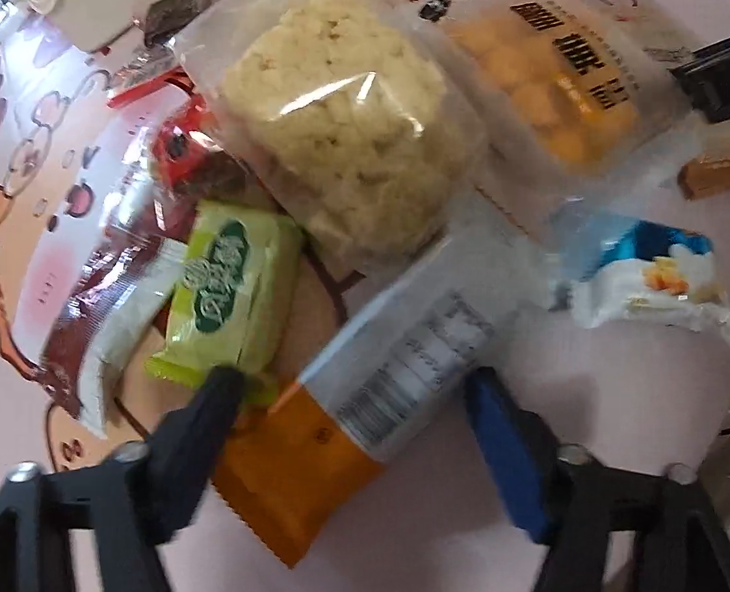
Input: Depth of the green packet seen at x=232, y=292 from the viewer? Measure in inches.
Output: About 4.7 in from the camera.
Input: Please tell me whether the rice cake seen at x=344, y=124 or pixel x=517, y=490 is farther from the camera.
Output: The rice cake seen at x=344, y=124 lies farther out.
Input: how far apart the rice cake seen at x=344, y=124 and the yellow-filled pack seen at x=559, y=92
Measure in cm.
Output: Estimated: 6.9 cm.
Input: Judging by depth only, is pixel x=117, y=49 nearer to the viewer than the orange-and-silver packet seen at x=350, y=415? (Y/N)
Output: N
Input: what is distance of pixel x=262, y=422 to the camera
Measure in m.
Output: Pixel x=262, y=422 sits about 0.109 m away.
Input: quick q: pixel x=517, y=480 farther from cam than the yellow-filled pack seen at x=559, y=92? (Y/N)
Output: N
